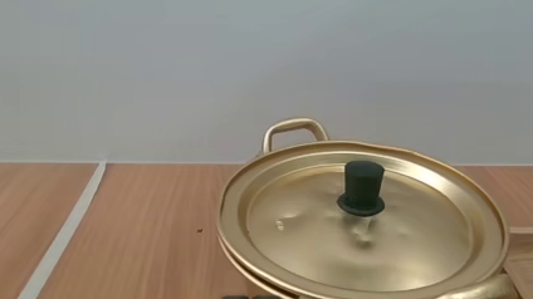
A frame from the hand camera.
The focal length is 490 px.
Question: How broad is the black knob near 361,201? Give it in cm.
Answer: 2.0 cm.

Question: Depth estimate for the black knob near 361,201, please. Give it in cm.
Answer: 27.8 cm.

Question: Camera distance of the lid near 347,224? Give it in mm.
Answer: 273 mm.

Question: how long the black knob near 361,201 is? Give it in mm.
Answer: 32 mm.

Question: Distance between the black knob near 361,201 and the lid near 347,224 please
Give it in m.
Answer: 0.016 m.

